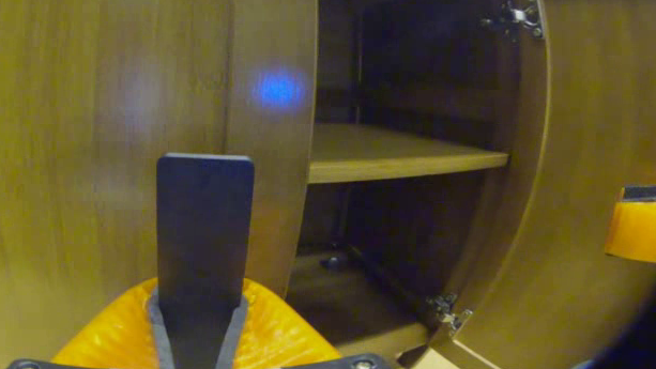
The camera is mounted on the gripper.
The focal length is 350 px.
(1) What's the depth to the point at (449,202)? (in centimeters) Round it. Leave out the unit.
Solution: 47
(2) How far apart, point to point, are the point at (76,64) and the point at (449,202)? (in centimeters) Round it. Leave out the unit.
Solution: 46
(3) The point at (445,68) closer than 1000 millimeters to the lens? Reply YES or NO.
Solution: YES
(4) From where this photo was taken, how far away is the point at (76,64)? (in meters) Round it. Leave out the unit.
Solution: 0.11
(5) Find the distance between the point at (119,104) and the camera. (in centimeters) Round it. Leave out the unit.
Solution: 12
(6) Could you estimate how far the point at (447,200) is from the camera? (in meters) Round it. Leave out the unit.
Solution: 0.47
